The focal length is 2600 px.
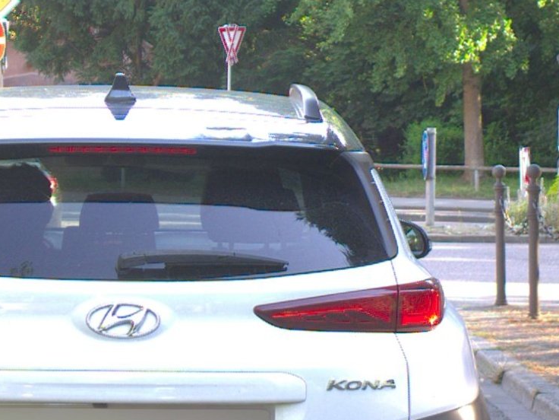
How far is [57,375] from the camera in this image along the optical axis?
5.46 metres

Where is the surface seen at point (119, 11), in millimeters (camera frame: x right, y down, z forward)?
(-3214, -3968, 52229)

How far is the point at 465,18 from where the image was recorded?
162 ft

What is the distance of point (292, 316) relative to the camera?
18.3 feet

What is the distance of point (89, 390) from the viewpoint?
215 inches

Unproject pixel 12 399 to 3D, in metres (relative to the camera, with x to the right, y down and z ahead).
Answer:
(-0.56, 0.40, 5.46)

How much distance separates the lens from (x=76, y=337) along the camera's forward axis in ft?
18.0

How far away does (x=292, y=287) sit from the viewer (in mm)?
5606

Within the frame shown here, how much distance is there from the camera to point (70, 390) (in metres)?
5.46

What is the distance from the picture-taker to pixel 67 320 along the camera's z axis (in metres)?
5.34

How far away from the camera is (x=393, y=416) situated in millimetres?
5591

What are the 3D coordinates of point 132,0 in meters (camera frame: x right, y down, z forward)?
(-2.94, -4.15, 51.79)
